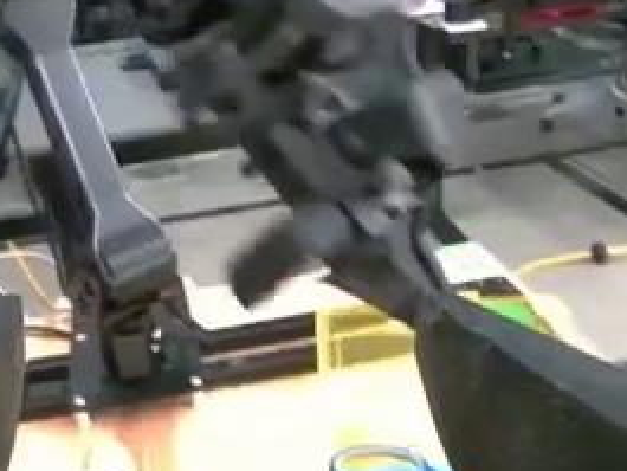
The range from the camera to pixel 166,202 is 3.211 metres.
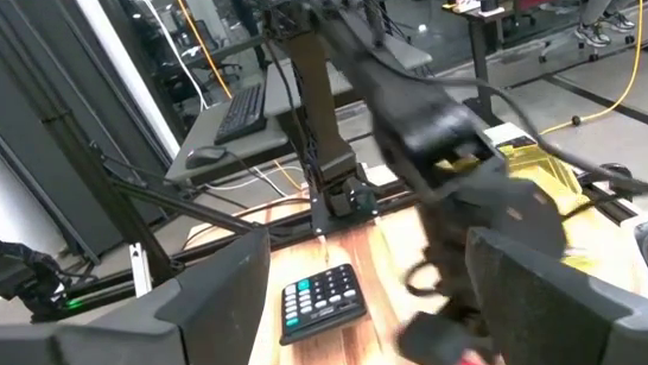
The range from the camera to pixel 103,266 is 2.650 metres.
